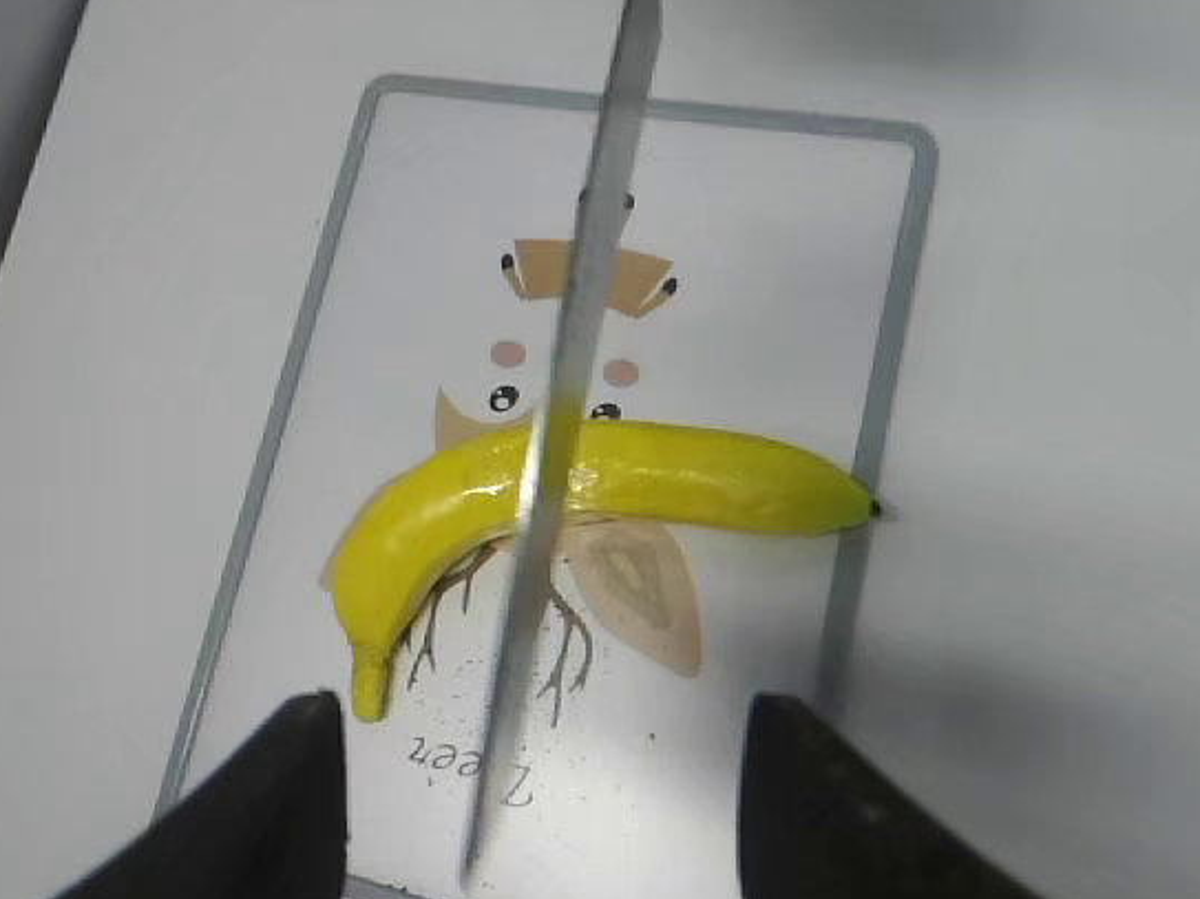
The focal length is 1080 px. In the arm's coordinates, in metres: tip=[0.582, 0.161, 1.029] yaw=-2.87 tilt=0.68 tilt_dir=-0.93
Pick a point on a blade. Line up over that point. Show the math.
Blade: pixel (639, 29)
Where the gripper would land: (743, 789)
Offset right in the picture: about -0.025 m
Offset up in the picture: about 0.275 m
Picture right, in the arm's axes = (cos(yaw), sin(yaw)) = (cos(-2.87), sin(-2.87)) = (-0.963, -0.268)
Picture up, in the arm's axes = (-sin(yaw), cos(yaw)) = (0.268, -0.963)
Move = offset right * picture right + offset up * picture up = -0.025 * (-0.963, -0.268) + 0.275 * (0.268, -0.963) = (0.098, -0.258) m
Goal = tip + move = (0.582, 0.161) + (0.098, -0.258) = (0.680, -0.097) m
Distance to move = sqrt(0.098^2 + (-0.258)^2) = 0.276 m
Lined up before moving (within 0.02 m)? 0.276 >= 0.02, so no
